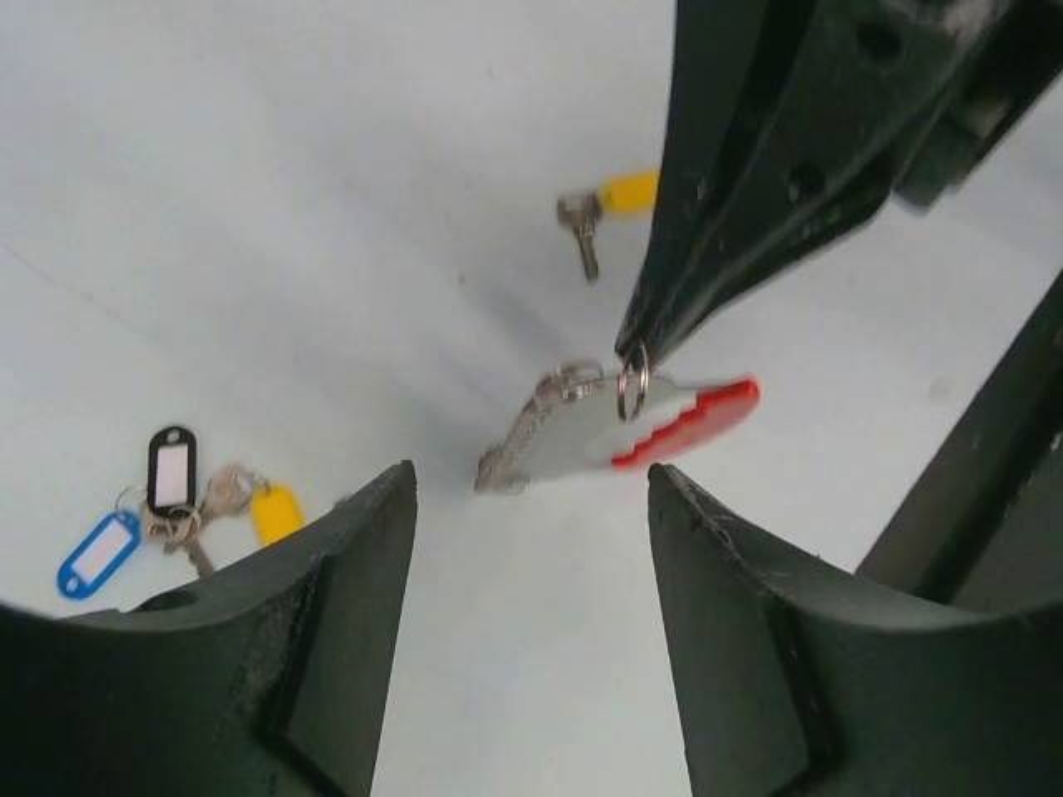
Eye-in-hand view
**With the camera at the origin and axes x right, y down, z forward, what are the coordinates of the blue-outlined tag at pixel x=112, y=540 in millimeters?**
(-206, 66, 311)

